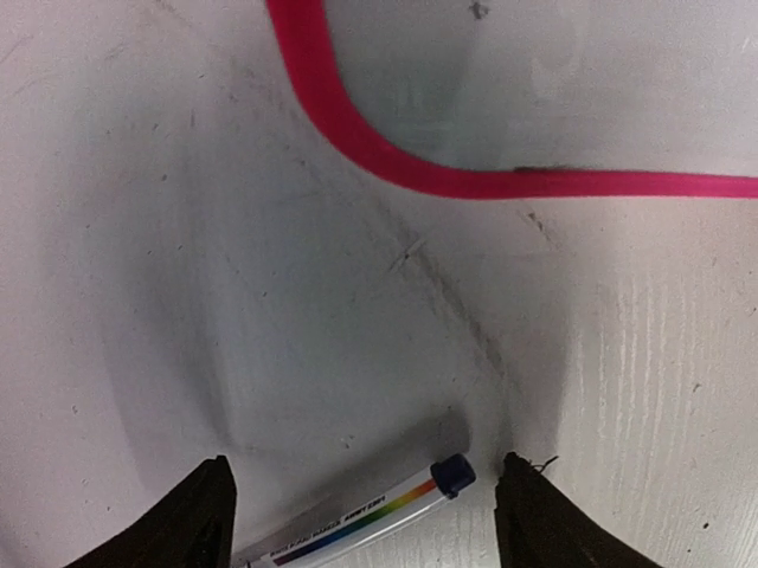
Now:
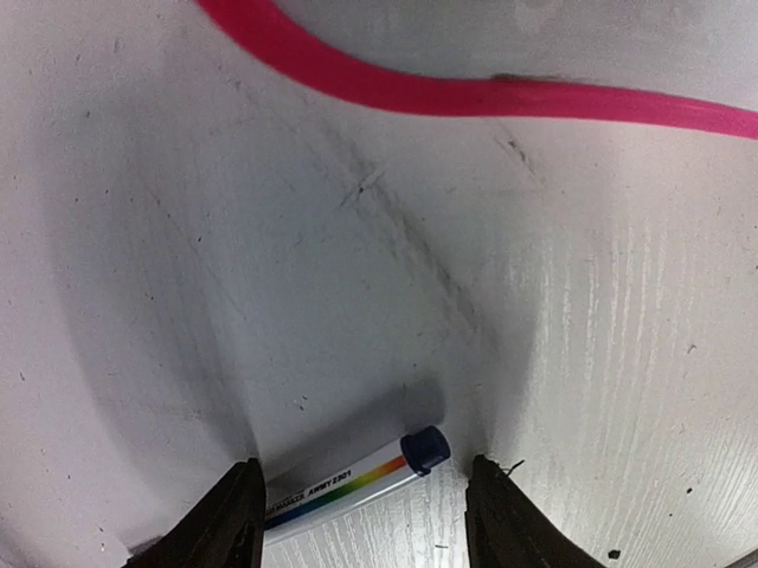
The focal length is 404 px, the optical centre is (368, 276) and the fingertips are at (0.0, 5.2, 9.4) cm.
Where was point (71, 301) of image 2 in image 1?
[135, 342]
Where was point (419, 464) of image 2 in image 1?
[448, 487]
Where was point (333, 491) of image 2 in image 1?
[368, 516]
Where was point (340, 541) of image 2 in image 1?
out of view
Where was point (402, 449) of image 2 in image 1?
[432, 473]
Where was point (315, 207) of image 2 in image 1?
[367, 270]
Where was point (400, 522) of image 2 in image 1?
[431, 556]
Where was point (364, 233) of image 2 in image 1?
[408, 292]
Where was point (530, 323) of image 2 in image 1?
[549, 368]
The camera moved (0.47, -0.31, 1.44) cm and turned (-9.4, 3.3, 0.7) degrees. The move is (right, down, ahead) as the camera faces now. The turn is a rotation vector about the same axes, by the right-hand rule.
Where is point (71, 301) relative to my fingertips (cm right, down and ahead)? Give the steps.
In image 1: (135, 342)
Lens distortion: too large to triangulate
Depth ≈ 8.5 cm
Right of the camera ≈ -7.7 cm
Down from the camera ≈ 0.6 cm
From the fingertips = (right, down, depth) − fingertips = (-7.7, 0.6, 8.5) − (0.0, 5.2, 9.4) = (-7.7, -4.6, -0.9) cm
Between the fingers? no
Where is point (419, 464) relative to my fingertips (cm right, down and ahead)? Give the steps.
In image 1: (448, 487)
Lens distortion: too large to triangulate
Depth ≈ 8.3 cm
Right of the camera ≈ 1.1 cm
Down from the camera ≈ 4.2 cm
From the fingertips = (right, down, depth) − fingertips = (1.1, 4.2, 8.3) − (0.0, 5.2, 9.4) = (1.1, -1.0, -1.1) cm
Between the fingers? maybe
